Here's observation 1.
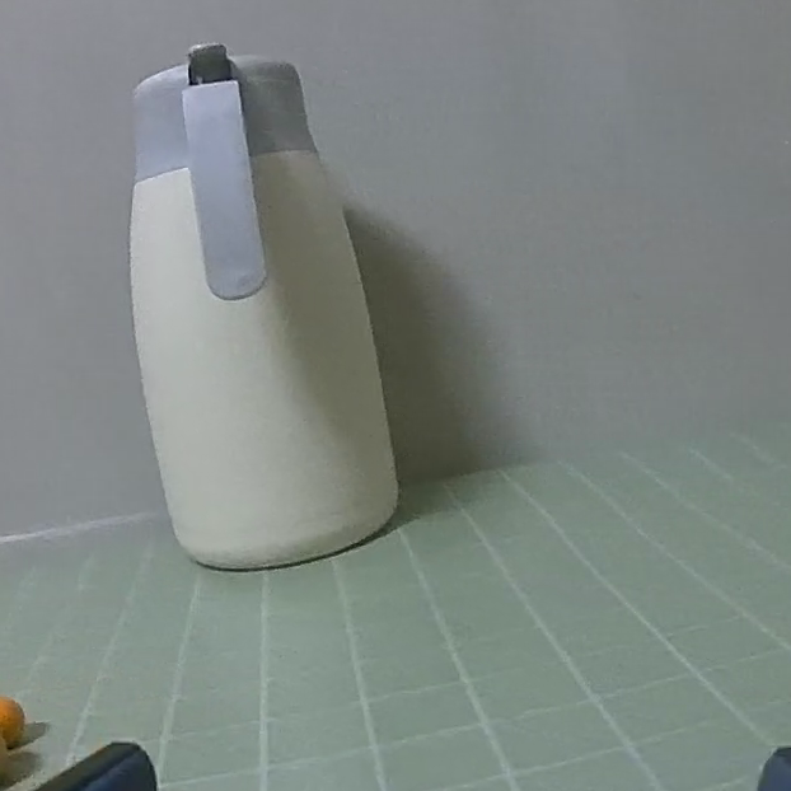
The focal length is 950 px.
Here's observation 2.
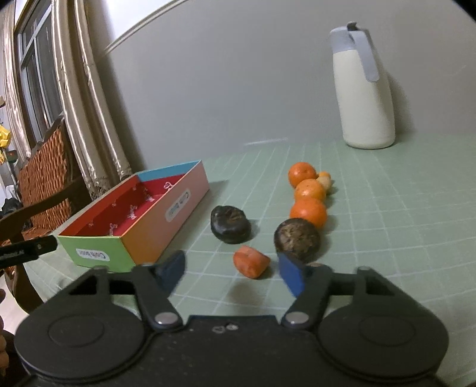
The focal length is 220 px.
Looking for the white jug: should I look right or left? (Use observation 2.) right
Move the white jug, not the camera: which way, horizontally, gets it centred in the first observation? right
